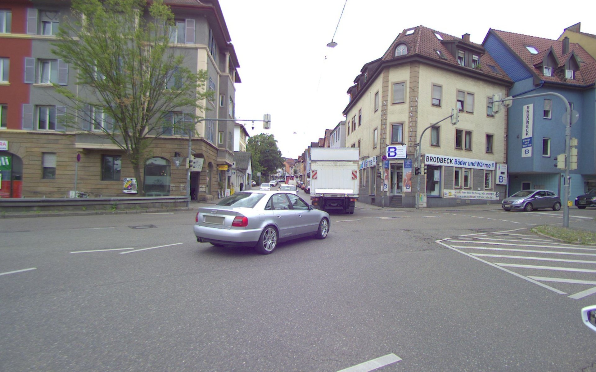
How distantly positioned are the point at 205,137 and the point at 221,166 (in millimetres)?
5009

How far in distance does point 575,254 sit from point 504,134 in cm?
2596

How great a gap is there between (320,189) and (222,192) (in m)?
18.5

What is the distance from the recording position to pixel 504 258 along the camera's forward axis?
6.68 meters

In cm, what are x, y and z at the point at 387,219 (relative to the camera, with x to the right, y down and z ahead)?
(392, 135, 1374)

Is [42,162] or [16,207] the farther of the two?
[42,162]

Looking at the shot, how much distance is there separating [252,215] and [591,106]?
3469 cm

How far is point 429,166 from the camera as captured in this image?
29.1 meters

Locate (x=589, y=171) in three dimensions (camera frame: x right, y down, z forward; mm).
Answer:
(26544, -1480, 28048)

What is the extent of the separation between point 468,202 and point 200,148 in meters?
22.5

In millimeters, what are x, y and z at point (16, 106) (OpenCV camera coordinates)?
(-20206, -5585, 21779)

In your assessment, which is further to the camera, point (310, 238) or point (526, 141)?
point (526, 141)

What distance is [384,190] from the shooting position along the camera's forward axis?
83.0 ft

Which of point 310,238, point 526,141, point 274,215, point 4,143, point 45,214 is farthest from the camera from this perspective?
point 526,141

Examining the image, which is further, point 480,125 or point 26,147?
point 480,125

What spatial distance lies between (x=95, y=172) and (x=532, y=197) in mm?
30616

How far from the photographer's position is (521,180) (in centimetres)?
3064

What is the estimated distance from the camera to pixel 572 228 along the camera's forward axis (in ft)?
37.9

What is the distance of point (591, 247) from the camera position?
816 cm

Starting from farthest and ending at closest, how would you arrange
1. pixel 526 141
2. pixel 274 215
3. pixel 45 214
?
pixel 526 141
pixel 45 214
pixel 274 215

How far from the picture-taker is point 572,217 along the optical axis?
1478 cm

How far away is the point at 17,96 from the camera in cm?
2179

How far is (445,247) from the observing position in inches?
303
